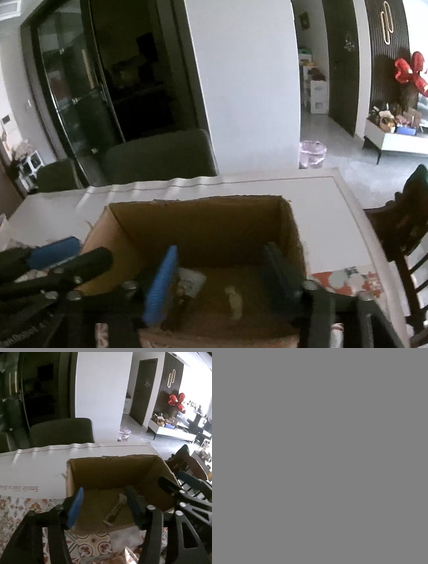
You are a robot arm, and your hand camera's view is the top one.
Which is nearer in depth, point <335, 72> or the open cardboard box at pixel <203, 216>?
open cardboard box at pixel <203, 216>

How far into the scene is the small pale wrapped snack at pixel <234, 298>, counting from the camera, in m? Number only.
0.237

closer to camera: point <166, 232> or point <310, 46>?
point <166, 232>

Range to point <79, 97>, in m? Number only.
1.286

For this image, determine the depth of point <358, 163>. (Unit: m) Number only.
1.641

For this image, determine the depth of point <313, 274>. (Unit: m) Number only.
0.250

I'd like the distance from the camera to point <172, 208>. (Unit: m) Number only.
0.224

